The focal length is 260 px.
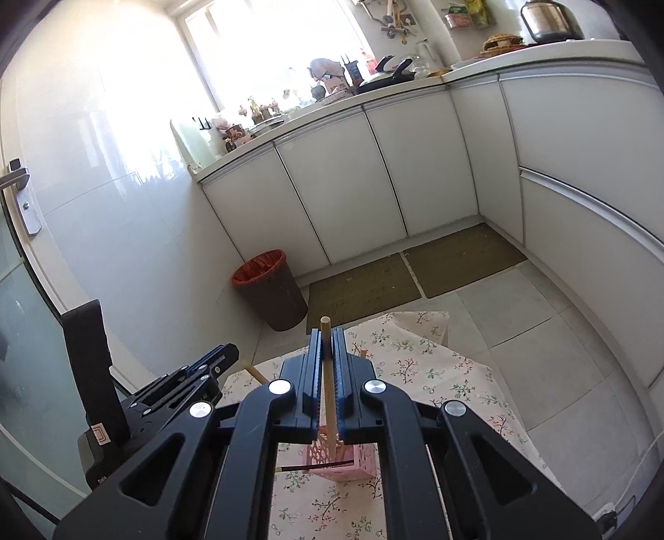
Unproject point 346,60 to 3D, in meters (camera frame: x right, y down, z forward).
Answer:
(0.116, -1.350, 1.190)

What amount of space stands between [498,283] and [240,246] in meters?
1.178

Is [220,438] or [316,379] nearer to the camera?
[220,438]

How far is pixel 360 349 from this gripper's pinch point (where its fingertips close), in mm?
419

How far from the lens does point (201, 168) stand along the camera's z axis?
1.035 meters

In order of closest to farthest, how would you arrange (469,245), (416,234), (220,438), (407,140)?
(220,438) → (407,140) → (469,245) → (416,234)

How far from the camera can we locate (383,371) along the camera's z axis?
464 mm

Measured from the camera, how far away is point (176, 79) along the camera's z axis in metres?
0.957

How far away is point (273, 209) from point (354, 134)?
1.614 feet

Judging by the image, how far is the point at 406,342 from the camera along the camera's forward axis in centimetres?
49.0

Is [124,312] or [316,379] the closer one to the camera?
[316,379]

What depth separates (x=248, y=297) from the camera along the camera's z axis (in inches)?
41.24

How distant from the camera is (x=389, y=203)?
111.2 centimetres

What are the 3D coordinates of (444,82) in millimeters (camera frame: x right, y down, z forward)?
(497, -821, 774)

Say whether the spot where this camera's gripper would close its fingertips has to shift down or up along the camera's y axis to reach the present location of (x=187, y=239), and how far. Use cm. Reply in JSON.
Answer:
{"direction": "up", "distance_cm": 17.6}

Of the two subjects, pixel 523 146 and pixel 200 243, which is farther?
pixel 200 243

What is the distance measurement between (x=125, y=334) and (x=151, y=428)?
59.5 cm

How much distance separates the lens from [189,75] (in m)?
1.103

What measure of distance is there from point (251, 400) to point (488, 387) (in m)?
0.430

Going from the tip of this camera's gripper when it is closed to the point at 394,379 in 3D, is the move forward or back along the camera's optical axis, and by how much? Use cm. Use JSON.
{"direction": "forward", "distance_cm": 31.3}

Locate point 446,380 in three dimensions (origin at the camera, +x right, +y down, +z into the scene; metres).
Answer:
(0.209, 0.186, 0.389)

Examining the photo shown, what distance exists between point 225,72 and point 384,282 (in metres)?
1.747

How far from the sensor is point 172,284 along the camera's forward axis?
0.740 metres

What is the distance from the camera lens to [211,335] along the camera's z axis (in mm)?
854

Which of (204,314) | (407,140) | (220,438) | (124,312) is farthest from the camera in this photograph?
(407,140)

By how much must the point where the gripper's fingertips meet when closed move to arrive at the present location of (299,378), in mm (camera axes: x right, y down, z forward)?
(-11, -1, -46)

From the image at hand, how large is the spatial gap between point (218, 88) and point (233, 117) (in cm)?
31.2
